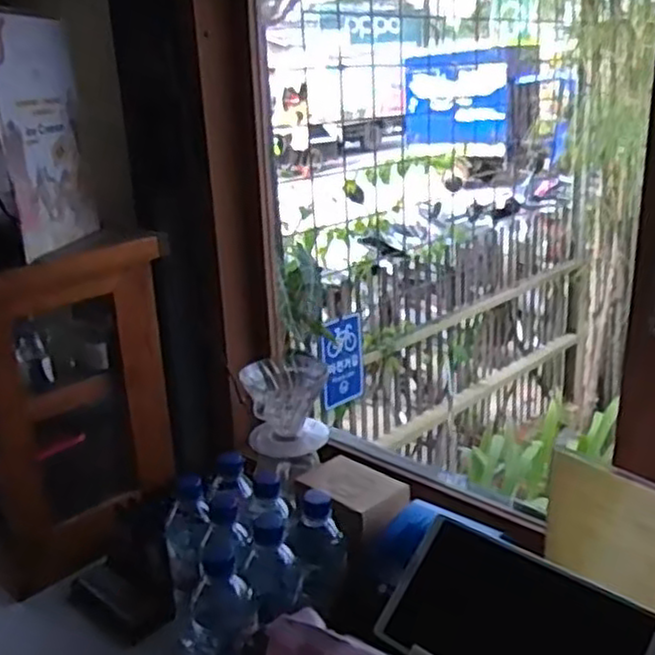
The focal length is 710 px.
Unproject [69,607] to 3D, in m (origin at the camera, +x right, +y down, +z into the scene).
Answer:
(-0.345, 0.375, 0.941)

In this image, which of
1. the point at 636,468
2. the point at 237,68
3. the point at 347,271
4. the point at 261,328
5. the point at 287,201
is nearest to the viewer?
the point at 636,468

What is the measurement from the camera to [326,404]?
2.248 metres

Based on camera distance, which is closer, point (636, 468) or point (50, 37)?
point (636, 468)

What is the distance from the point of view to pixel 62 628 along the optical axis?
912 mm

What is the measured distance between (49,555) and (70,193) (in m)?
0.502

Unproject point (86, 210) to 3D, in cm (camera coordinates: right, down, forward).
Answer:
(-34.3, -16.7, 100.5)

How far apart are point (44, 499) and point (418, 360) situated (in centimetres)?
188.8

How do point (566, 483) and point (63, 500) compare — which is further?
point (63, 500)

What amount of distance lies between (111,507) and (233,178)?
0.518m

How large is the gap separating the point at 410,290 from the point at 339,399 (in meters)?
0.586

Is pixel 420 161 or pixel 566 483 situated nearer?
pixel 566 483

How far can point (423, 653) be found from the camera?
58.4 centimetres

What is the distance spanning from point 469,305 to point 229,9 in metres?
2.003

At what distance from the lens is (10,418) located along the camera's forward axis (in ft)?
3.131

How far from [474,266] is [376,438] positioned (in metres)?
0.821

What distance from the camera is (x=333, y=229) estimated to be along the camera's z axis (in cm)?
257.5

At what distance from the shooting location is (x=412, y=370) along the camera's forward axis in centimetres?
271.2

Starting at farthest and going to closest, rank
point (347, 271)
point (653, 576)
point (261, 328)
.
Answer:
point (347, 271) → point (261, 328) → point (653, 576)

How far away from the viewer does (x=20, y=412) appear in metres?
0.963

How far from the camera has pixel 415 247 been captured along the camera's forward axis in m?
2.694

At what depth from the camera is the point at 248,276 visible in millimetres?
1181

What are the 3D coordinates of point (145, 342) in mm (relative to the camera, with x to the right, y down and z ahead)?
(-271, 22, 1051)
